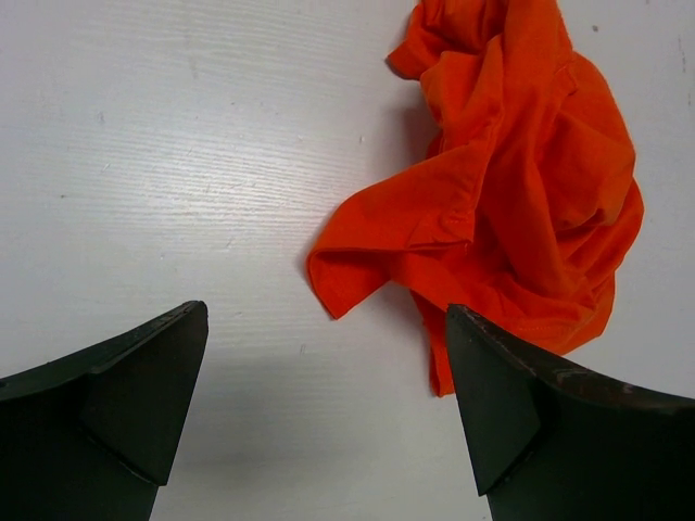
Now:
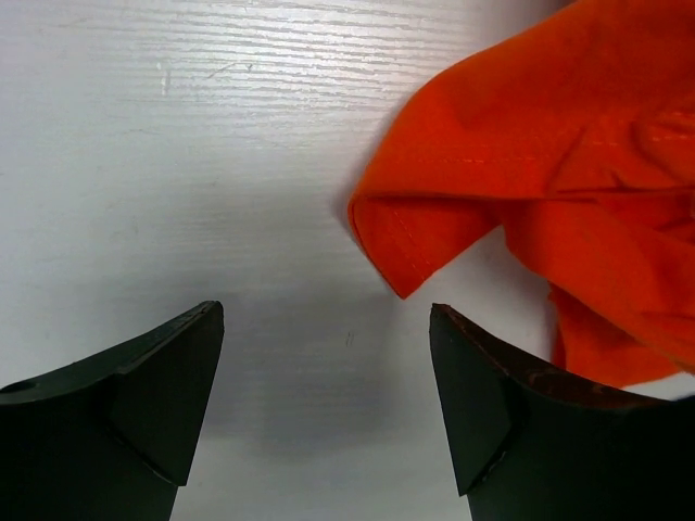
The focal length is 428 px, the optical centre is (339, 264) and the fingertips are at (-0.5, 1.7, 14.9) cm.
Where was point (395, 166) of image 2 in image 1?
[334, 235]
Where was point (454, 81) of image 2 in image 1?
[361, 197]
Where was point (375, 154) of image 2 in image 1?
[323, 230]
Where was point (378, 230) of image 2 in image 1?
[322, 276]
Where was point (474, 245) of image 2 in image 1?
[376, 292]
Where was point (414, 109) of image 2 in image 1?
[342, 208]
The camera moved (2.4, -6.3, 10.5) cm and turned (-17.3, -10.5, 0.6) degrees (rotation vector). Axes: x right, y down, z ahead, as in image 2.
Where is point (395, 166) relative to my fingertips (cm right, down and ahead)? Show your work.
Match in image 1: (334, 235)
Lens distortion: small
Without the rotation = (334, 235) rotated by (17.3, 10.5, -0.6) degrees = (415, 96)
Shift in y = 96 − 166 = -70 px
Pixels from centre = 96 − 264 = -168 px
Depth = (focal length × move down − pixels from centre × move ahead) / shift = (428 × (-6.3) − (-168) × 10.5) / (-70) = (-2696.4 − (-1764)) / (-70) = -932.4 / (-70) = 13.3 cm
Right of the camera = (x − centre x) × depth / focal length = (395 − 339) × 13.3 / 428 = 1.7 cm
Down from the camera = (y − centre y) × depth / focal length = (166 − 264) × 13.3 / 428 = -3.0 cm
From the fingertips = (right, down, depth) − fingertips = (1.7, -3.0, 13.3) − (-0.5, 1.7, 14.9) = (2.2, -4.7, -1.6) cm
Between the fingers? no
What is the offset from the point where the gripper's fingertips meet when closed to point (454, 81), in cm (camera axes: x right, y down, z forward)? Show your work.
Match in image 1: (361, 197)
Lens distortion: small
Without the rotation = (361, 197) rotated by (17.3, 10.5, -0.6) degrees = (447, 48)
Shift in y = 48 − 81 = -33 px
Pixels from centre = 48 − 264 = -216 px
Depth = (focal length × move down − pixels from centre × move ahead) / shift = (428 × (-6.3) − (-216) × 10.5) / (-33) = (-2696.4 − (-2268)) / (-33) = -428.4 / (-33) = 13.0 cm
Right of the camera = (x − centre x) × depth / focal length = (454 − 339) × 13.0 / 428 = 3.5 cm
Down from the camera = (y − centre y) × depth / focal length = (81 − 264) × 13.0 / 428 = -5.6 cm
From the fingertips = (right, down, depth) − fingertips = (3.5, -5.6, 13.0) − (-0.5, 1.7, 14.9) = (4.0, -7.3, -1.9) cm
Between the fingers? no
